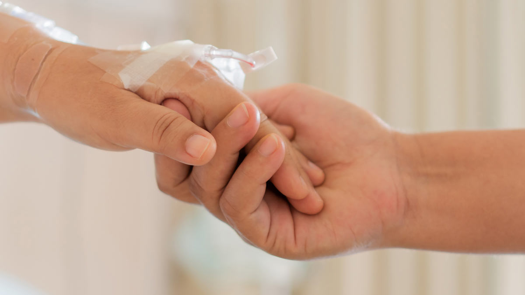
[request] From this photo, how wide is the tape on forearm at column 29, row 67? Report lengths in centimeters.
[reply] 1.2
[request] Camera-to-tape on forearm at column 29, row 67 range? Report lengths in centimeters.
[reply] 36.1
